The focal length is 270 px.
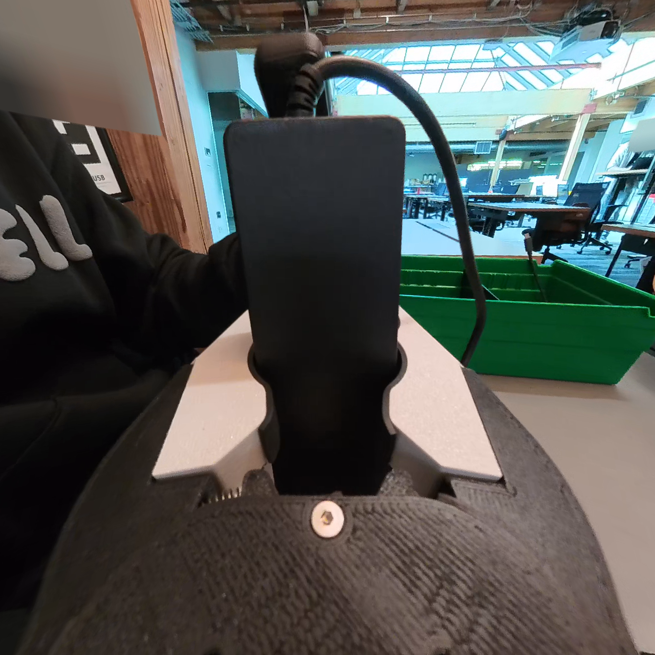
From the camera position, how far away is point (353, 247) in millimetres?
74

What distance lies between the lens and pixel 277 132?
0.209 feet

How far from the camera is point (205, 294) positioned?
11.91 inches

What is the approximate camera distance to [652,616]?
14.9cm

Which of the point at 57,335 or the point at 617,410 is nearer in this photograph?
the point at 57,335

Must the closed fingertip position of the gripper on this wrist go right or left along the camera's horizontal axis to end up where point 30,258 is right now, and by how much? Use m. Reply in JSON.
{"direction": "left", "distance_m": 0.239}

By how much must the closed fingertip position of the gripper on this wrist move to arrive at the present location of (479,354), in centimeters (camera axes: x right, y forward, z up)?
(18.0, 17.4, -4.7)

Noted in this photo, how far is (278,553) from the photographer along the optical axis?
4.5cm

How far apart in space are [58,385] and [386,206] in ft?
1.084

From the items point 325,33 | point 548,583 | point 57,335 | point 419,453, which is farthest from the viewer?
point 325,33

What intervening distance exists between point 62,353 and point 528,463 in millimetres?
354

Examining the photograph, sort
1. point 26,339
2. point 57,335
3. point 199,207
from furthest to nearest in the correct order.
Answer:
point 199,207 > point 57,335 > point 26,339

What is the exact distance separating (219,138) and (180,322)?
5.771 m

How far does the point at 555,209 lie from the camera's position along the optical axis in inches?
109.52

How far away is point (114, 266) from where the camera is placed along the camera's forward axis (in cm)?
29.2

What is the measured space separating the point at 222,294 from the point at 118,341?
0.155 meters

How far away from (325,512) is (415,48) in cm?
703.1

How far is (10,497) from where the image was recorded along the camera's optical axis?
177 millimetres

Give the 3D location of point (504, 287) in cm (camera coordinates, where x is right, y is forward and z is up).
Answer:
(30.4, 47.3, 6.9)

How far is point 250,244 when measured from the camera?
0.238 feet

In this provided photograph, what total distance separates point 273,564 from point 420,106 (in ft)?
0.384

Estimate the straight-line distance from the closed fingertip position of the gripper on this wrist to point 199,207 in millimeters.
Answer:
933

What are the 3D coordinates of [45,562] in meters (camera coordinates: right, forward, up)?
(-0.221, 0.215, -0.184)

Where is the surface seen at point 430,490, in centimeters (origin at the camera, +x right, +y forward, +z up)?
(2.5, 6.6, -3.9)

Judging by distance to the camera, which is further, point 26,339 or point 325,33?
point 325,33

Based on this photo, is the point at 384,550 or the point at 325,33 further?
the point at 325,33

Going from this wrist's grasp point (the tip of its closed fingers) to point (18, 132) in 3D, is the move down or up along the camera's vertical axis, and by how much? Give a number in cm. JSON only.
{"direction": "up", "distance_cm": 14.5}
